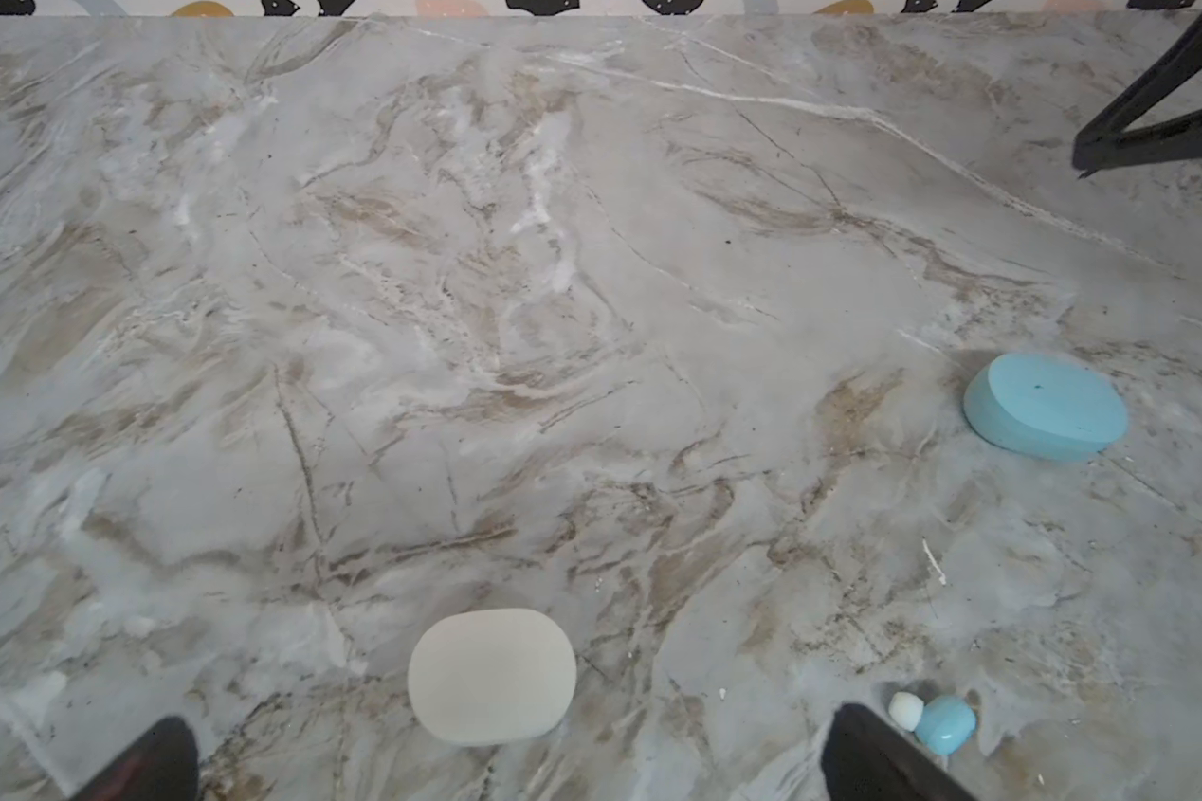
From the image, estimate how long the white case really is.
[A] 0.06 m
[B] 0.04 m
A
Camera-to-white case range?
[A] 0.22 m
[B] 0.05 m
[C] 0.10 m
A
